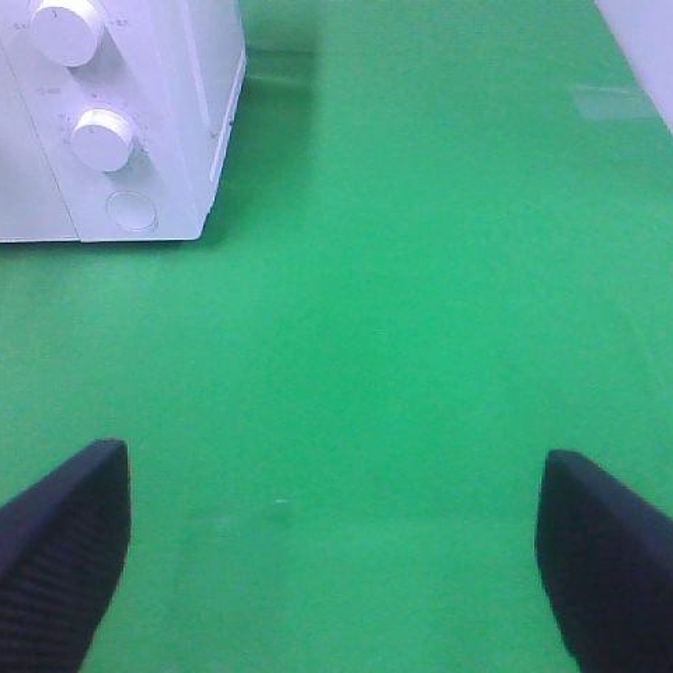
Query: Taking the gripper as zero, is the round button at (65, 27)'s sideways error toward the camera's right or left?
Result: left
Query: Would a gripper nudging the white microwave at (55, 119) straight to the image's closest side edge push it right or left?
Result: left
